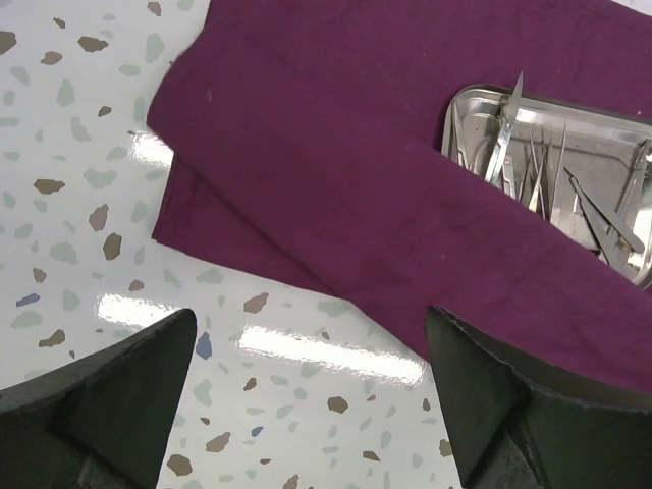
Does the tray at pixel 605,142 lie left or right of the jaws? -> Right.
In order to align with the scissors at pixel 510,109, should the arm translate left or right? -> Right.
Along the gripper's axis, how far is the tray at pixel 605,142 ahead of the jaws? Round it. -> 24 centimetres.
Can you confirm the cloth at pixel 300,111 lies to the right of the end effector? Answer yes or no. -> No.
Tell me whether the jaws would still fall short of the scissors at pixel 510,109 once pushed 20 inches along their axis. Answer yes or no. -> No.
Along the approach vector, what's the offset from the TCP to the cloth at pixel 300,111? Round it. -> 21 centimetres.
